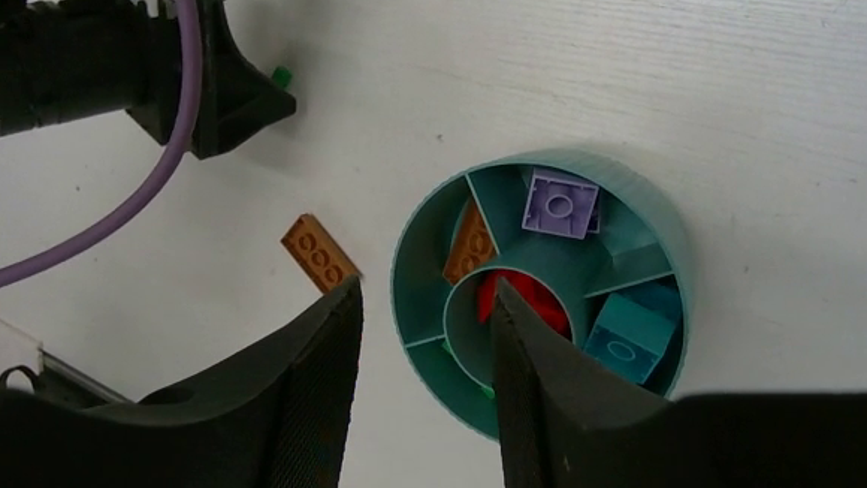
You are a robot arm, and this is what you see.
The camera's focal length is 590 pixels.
In the camera image, which side of the purple brick located at column 561, row 202 is the hand on: right or left?
a. left
b. right
a
Given that the orange lego located at column 308, row 243 won't move, must the purple brick located at column 561, row 202 go left or right to reach it?
a. right
b. left
b
In comparison to the purple brick located at column 561, row 202, how is the orange lego located at column 308, row 243 placed relative to the camera: closer or farther?
a. farther
b. closer
a
